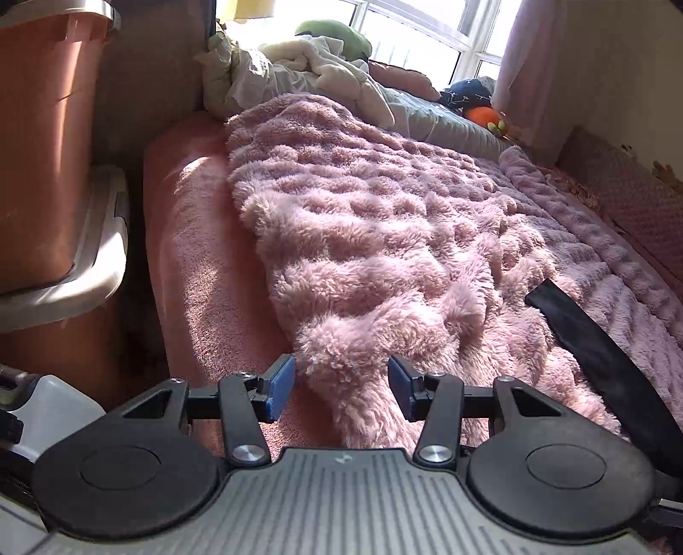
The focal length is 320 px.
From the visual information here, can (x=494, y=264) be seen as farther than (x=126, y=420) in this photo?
Yes

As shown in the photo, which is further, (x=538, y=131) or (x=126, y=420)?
(x=538, y=131)

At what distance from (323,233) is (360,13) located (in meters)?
1.708

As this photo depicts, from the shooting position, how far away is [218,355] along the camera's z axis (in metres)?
0.261

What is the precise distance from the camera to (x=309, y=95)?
0.650 metres

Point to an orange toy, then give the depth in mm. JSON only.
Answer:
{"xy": [483, 115], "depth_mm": 1324}

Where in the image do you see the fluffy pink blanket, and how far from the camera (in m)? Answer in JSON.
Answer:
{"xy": [384, 239], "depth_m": 0.360}

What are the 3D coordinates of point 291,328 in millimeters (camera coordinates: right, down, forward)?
(-40, 35, 250)

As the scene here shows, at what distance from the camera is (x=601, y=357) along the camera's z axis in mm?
306

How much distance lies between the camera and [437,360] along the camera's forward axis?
236mm

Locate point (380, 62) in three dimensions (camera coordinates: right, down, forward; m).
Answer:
(0.176, -1.027, 1.215)

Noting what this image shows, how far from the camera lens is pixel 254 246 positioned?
0.350 metres

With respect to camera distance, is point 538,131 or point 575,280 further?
point 538,131

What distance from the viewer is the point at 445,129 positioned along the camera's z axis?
1068 millimetres

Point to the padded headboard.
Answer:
(632, 201)

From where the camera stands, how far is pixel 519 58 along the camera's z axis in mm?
1069

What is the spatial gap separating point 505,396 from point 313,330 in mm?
172

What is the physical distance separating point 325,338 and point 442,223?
29.8 centimetres

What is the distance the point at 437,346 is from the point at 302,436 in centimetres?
12.5

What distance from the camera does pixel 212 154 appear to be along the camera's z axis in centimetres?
53.4
